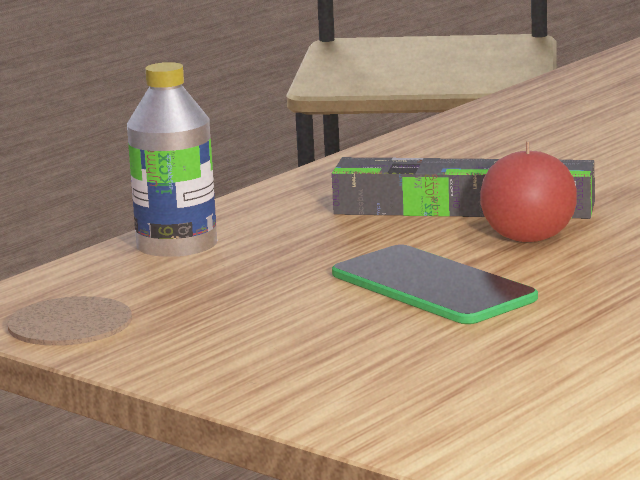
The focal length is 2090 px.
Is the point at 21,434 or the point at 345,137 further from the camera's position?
the point at 345,137

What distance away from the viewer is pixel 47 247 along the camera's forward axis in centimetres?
416.5

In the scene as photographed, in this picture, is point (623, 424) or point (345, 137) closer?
point (623, 424)

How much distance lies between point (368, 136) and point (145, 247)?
315.4 cm

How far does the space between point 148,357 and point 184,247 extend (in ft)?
0.72

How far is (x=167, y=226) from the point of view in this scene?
167.1 centimetres

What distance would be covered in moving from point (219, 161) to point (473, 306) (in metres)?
3.19

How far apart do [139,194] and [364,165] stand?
0.674 ft

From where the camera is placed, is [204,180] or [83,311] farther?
[204,180]

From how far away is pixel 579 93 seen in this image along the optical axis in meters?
2.10

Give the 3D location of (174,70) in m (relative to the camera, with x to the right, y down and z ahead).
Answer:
(-0.115, -0.134, 1.651)

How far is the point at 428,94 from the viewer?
336.0cm

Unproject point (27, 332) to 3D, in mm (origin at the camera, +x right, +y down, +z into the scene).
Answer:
(-213, 67, 1520)

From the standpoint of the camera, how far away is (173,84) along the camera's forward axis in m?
1.65

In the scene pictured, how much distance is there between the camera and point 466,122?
2016 millimetres

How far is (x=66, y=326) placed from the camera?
60.17 inches

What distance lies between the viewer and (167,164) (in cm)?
165.4

